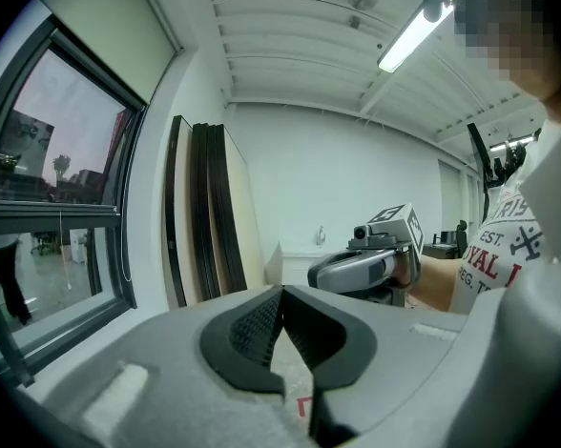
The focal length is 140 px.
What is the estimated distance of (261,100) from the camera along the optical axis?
5.139ft

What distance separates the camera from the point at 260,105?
1640 millimetres

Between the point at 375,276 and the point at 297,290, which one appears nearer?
the point at 297,290

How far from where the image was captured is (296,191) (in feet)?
5.46

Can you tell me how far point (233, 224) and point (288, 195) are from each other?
942 millimetres

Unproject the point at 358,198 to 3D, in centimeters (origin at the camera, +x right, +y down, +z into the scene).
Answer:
(100.6, -32.1, 171.5)

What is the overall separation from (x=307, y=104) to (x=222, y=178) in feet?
5.56

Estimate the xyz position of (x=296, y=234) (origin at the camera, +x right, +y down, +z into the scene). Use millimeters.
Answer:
(184, 118, 1668)

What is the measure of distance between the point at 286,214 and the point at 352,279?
1.54m

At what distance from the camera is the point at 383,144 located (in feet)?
5.72

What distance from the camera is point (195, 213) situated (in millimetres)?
853

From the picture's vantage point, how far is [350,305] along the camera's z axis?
0.223 feet

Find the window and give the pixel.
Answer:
(54, 213)

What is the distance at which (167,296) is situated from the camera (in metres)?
0.75

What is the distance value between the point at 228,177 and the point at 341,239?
4.737ft

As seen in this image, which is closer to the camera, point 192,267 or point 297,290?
point 297,290

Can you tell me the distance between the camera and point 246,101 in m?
1.57

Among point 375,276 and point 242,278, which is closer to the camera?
point 375,276
